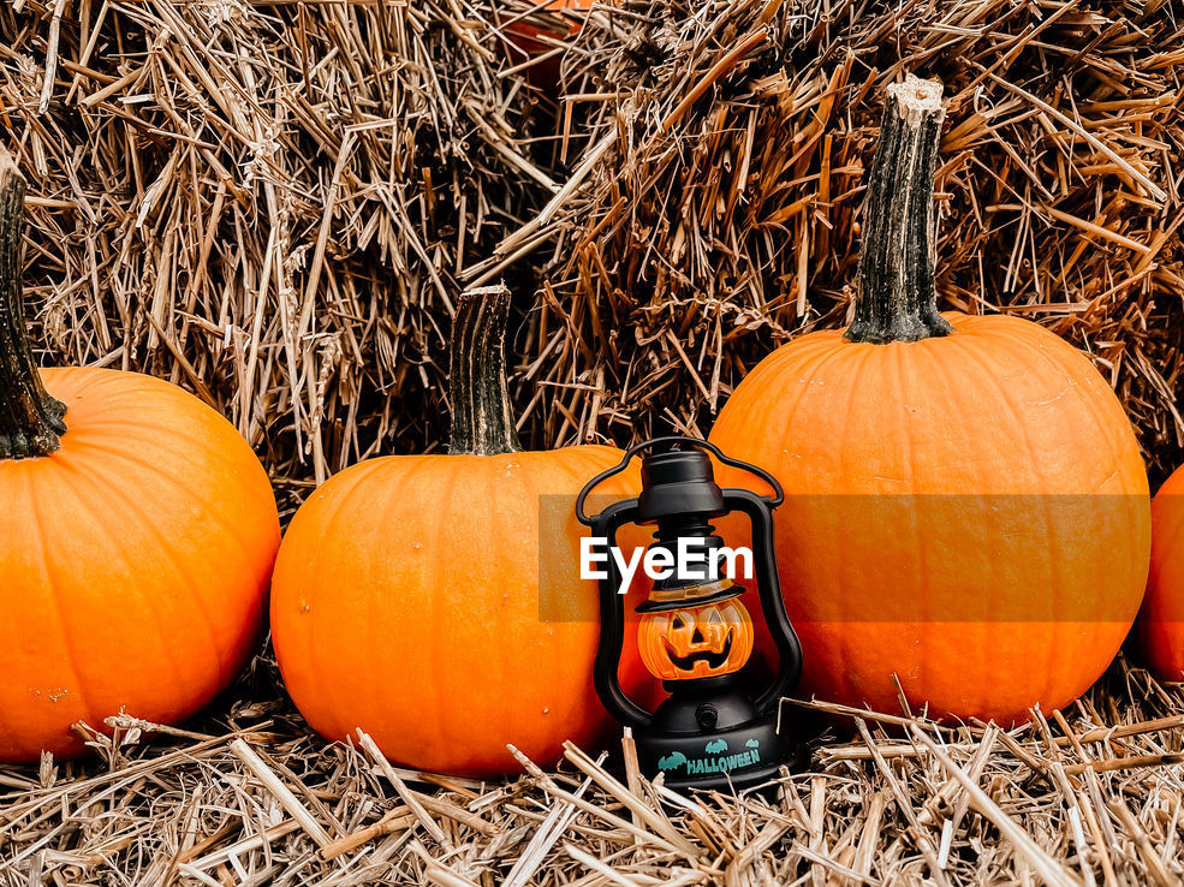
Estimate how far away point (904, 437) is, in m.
0.49
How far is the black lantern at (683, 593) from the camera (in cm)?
46.7
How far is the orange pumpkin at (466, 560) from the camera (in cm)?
48.4
